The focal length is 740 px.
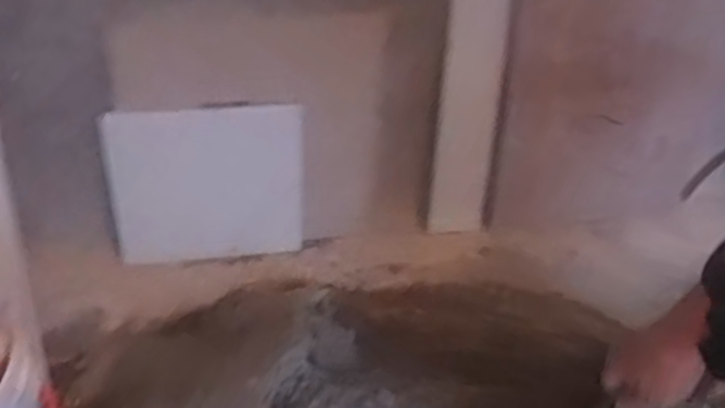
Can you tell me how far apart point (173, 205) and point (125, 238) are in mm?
84

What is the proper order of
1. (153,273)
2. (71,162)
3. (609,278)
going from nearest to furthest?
(71,162) < (153,273) < (609,278)

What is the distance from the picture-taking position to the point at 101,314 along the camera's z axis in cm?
111.4

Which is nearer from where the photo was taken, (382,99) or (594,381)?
(594,381)

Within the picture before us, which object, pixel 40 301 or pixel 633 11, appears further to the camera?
pixel 633 11

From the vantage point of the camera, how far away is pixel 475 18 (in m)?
1.089

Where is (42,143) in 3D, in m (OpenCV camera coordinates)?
(-0.432, -0.081, 1.004)

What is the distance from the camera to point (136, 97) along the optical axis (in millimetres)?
1036

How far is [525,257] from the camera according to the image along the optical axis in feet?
4.142

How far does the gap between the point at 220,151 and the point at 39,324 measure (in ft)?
1.187

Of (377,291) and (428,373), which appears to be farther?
(377,291)

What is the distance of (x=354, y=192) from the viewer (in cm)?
122.5

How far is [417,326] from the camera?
1.174 m

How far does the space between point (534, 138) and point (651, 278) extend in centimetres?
33.3

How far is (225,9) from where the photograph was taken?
39.78 inches

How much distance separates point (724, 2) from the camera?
1.261 m

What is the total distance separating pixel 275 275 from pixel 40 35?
1.603 ft

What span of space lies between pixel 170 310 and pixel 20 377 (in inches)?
16.18

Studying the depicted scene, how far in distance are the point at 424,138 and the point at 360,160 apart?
11.2 cm

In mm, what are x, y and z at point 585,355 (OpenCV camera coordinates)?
(328, 223, 1092)

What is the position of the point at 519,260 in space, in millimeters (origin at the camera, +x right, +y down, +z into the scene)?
(267, 97, 1264)

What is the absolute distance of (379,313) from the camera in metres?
1.180

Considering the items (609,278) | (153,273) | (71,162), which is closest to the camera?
(71,162)
